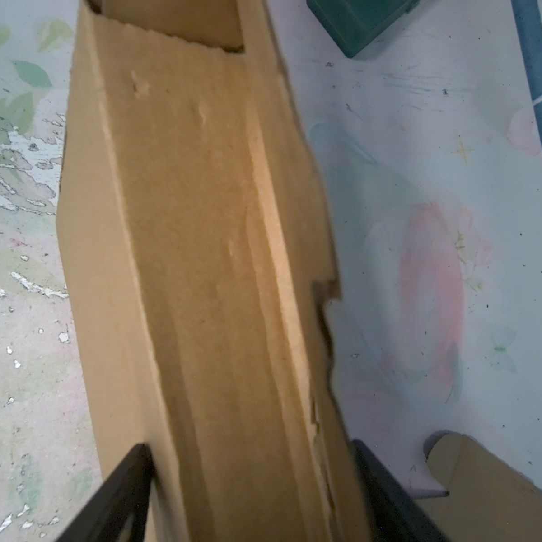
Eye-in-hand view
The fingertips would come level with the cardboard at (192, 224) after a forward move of 18 mm.
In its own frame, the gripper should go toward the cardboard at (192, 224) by 12 mm to the left and 64 mm up.
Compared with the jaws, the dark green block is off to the right.
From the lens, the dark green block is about 272 mm away.
